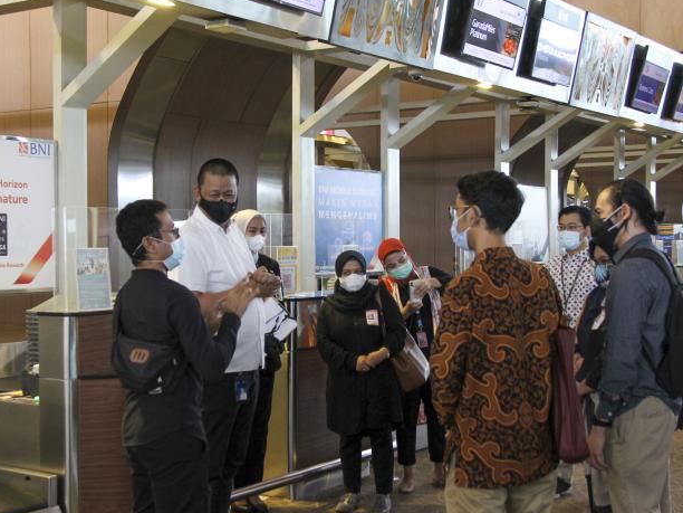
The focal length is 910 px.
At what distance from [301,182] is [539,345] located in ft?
14.7

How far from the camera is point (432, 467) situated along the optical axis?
20.5ft

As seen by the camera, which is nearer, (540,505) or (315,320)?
(540,505)

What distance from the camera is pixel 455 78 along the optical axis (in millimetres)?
7685

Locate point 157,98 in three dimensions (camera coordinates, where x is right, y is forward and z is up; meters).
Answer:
(-1.82, 8.97, 1.56)

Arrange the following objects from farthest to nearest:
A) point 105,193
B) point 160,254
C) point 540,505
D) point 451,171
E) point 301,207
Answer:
point 451,171, point 105,193, point 301,207, point 160,254, point 540,505

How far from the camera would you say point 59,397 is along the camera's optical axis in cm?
415

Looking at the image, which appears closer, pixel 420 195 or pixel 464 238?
pixel 464 238

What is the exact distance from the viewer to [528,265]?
274cm

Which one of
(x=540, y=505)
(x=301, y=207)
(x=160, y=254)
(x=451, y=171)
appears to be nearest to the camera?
(x=540, y=505)

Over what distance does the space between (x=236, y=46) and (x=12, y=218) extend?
396 centimetres

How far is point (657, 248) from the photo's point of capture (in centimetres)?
345

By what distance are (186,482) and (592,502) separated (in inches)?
87.9

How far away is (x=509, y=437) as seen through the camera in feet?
8.67

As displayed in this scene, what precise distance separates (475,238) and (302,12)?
136 inches

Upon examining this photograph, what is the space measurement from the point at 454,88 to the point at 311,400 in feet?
11.9

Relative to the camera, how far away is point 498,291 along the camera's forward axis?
2.66 meters

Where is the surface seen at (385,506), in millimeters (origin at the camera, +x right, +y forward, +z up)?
(247, 5163, -1407)

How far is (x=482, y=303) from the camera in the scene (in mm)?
2648

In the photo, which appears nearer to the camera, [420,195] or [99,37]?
[99,37]

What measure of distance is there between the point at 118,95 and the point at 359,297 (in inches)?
189

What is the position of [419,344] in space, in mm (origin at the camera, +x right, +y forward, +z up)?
(483, 5706, -549)

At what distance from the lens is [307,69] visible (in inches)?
276
